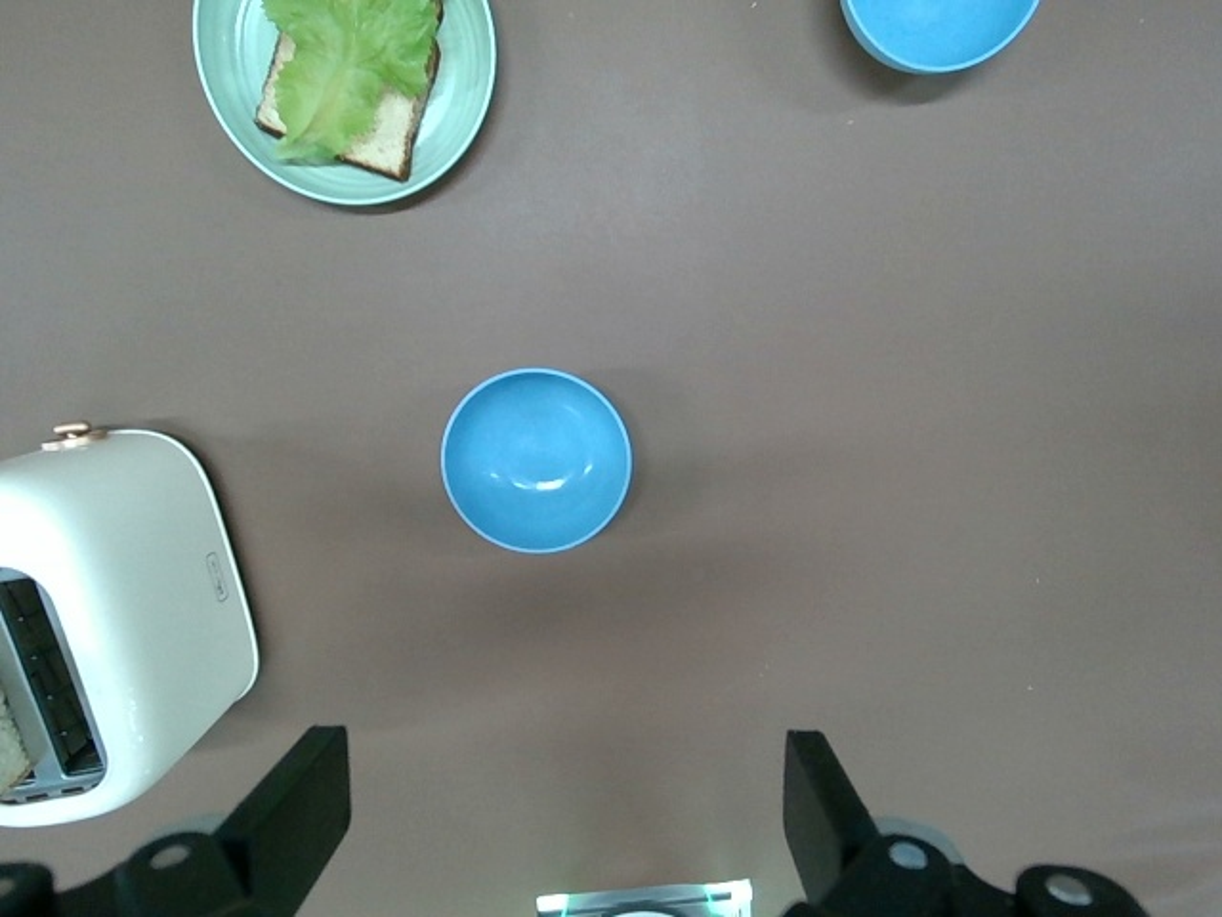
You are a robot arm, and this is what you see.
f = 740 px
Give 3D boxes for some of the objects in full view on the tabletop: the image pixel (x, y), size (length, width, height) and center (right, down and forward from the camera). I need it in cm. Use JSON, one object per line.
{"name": "blue bowl", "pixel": [537, 461], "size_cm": [13.3, 13.2, 4.0], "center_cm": [-5.4, 0.0, 55.9]}

